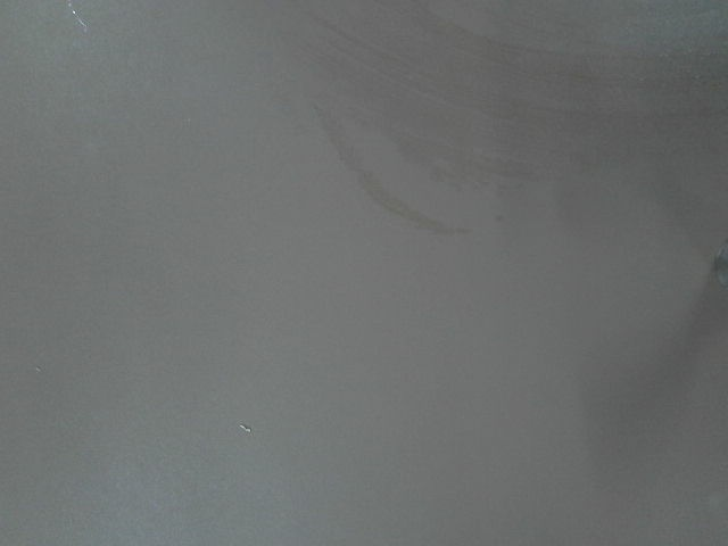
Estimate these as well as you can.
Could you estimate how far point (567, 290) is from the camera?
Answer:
Point (567, 290) sits about 13.0 in away.
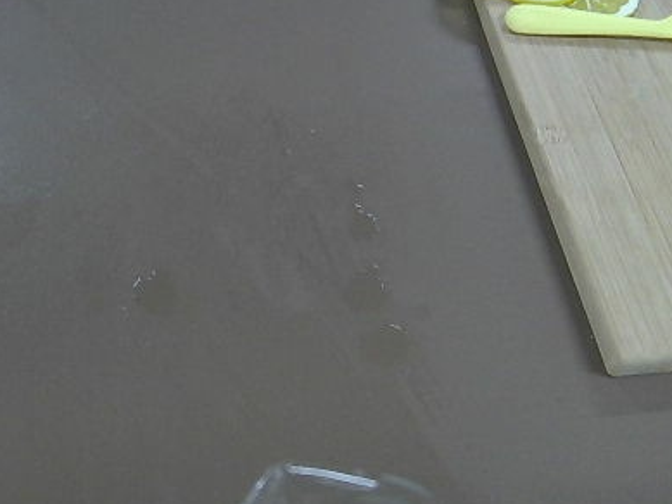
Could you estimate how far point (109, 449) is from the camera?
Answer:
Point (109, 449) sits about 14.6 in away.
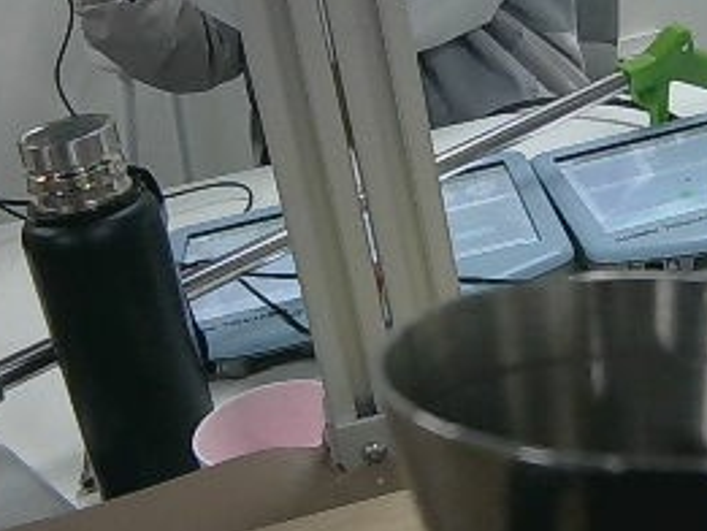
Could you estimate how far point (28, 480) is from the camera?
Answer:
Point (28, 480) sits about 28.8 in away.
